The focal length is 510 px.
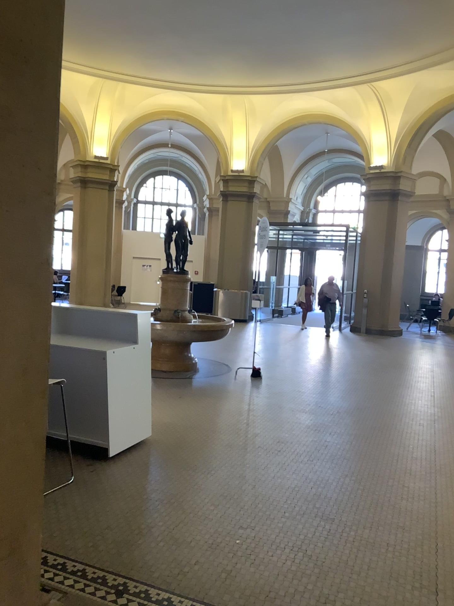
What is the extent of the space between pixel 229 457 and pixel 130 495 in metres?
1.04

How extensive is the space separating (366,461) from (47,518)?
2628 mm

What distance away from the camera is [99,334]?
15.6ft

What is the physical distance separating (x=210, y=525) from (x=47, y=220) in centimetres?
228

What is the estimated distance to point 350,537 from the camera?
3088mm

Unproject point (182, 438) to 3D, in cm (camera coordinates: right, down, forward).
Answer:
(-40, 130, 464)

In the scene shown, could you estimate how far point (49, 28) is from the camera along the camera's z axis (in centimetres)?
160

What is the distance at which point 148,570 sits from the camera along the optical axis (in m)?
2.63

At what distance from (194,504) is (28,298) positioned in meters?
2.30

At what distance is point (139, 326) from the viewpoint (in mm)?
4770

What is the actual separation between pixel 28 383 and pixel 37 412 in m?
0.11

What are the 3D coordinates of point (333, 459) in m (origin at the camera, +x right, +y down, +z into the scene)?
(0.92, 1.40, 4.35)

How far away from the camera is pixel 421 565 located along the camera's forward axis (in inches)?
112

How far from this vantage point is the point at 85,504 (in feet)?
10.8

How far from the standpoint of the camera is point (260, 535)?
9.98 feet

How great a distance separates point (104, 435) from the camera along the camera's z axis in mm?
4121

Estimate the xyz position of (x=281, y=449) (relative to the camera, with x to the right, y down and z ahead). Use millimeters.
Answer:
(490, 1359, 4484)

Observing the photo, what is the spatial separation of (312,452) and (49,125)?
371 cm
